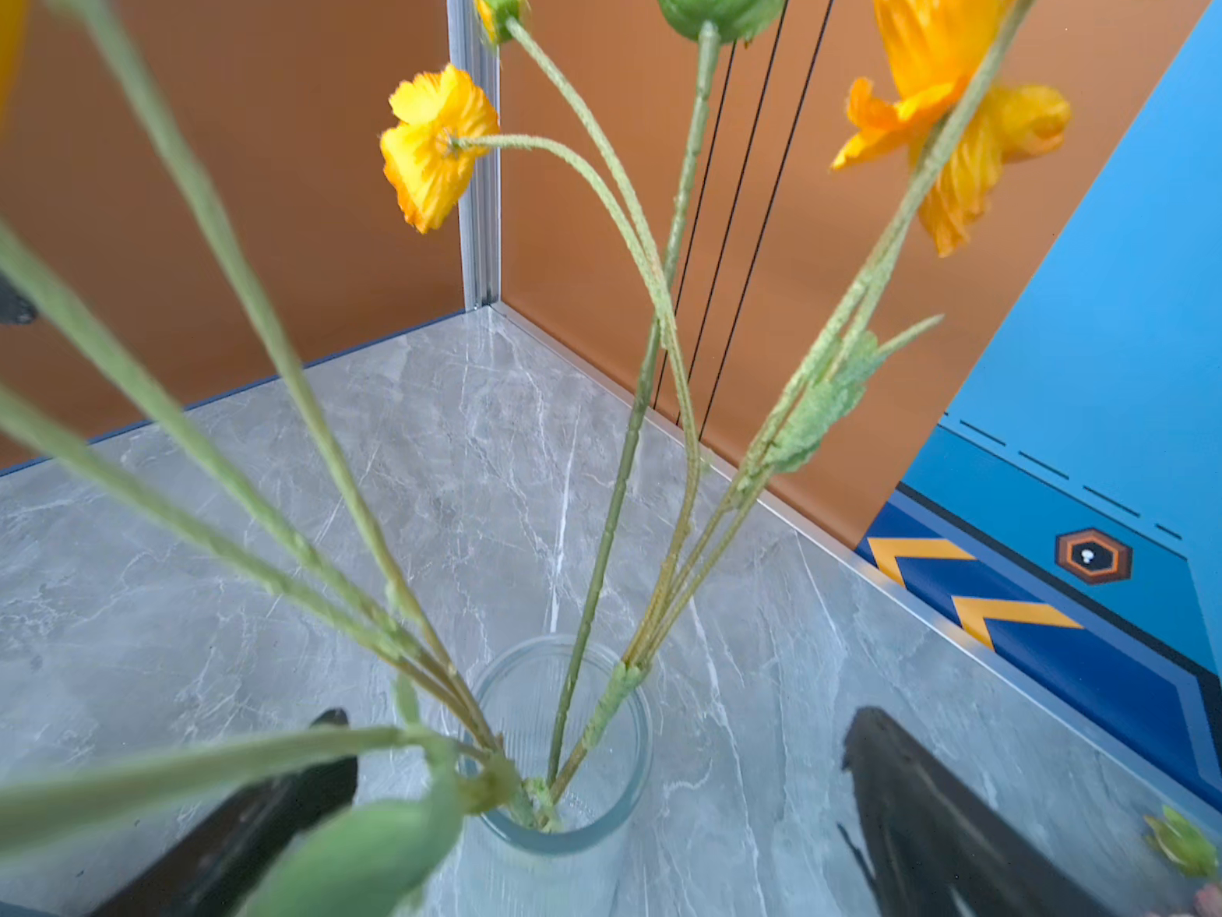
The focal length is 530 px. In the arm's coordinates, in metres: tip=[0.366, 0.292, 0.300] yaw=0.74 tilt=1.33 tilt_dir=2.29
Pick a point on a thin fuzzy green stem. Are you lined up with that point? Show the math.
Thin fuzzy green stem: at (710, 32)
Where the gripper would land if lowered straight down: (563, 871)
Gap right in the image ~ 0.028 m
Gap up in the image ~ 0.168 m
Image right, in the arm's axes = (cos(yaw), sin(yaw)) = (cos(0.74), sin(0.74)) = (0.738, 0.674)
Image up, in the arm's axes = (-sin(yaw), cos(yaw)) = (-0.674, 0.738)
Move = gap right * image right + gap up * image up = 0.028 * (0.738, 0.674) + 0.168 * (-0.674, 0.738) = (-0.093, 0.143) m
Target = tip + move = (0.366, 0.292) + (-0.093, 0.143) = (0.273, 0.435) m
Distance to move = sqrt((-0.093)**2 + 0.143**2) = 0.171 m
Lined up (within 0.02 m)? 0.171 >= 0.02, so no
